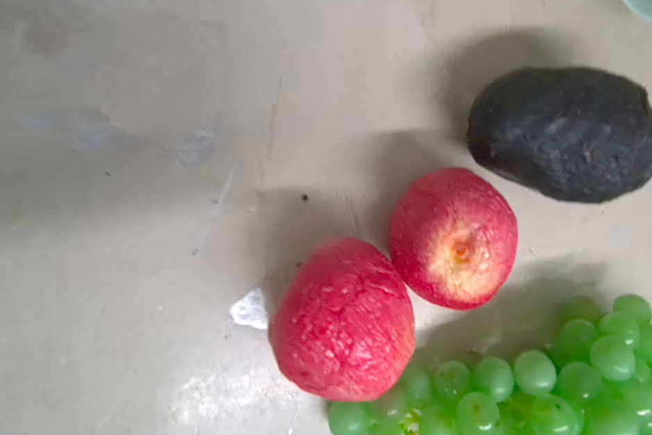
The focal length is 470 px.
direction to move the dark avocado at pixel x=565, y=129 to reach the red apple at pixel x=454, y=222, left or right: left
For the dark avocado versus the red apple in the camera frame, the vertical direction is up.
